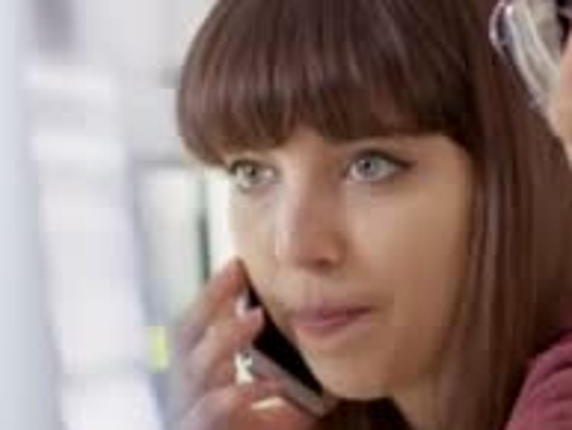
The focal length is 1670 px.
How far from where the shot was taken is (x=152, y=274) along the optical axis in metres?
0.25

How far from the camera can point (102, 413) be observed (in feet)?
0.85

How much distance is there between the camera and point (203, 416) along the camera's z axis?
1.00ft

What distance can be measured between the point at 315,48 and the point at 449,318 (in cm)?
18

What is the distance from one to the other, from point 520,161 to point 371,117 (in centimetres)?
9

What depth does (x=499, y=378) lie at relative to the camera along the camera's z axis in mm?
990

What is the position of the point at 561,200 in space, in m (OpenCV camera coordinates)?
(0.17, -0.01, 1.01)

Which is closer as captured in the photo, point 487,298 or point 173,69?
point 173,69

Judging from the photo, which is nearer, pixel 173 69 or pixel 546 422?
pixel 173 69

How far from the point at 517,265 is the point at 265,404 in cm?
23

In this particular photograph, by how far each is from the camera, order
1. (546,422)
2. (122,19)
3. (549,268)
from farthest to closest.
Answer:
(549,268) → (546,422) → (122,19)

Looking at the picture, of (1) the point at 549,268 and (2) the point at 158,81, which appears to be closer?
(2) the point at 158,81

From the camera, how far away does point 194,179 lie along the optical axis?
0.30 metres

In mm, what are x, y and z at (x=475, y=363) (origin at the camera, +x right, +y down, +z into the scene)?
(113, 89, 998)

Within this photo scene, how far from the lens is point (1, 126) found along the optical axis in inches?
10.5

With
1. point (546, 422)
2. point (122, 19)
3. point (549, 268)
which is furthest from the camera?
point (549, 268)

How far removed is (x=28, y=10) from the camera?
0.86ft

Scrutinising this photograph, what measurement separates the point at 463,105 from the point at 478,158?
0.03 metres

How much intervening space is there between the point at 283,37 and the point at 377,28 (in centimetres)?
6

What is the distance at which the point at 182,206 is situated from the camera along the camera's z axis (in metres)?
0.27

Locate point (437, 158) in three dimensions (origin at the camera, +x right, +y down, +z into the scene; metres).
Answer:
(0.09, -0.03, 1.01)

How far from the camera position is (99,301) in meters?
0.26

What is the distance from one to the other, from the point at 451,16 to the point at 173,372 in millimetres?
779
